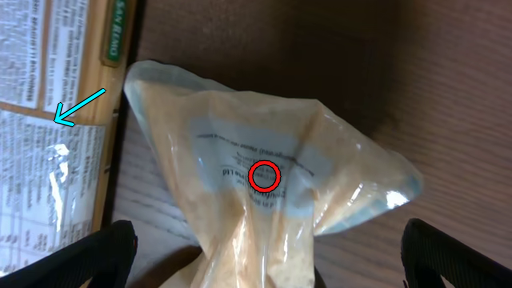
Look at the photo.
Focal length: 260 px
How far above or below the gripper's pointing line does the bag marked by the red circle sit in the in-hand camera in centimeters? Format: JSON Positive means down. {"down_cm": -1.3}
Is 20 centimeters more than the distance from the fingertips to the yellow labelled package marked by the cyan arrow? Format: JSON {"result": true}
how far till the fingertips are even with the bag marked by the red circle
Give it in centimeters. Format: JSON {"result_cm": 1.9}
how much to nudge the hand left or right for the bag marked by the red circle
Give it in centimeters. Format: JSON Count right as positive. {"right_cm": 0.4}
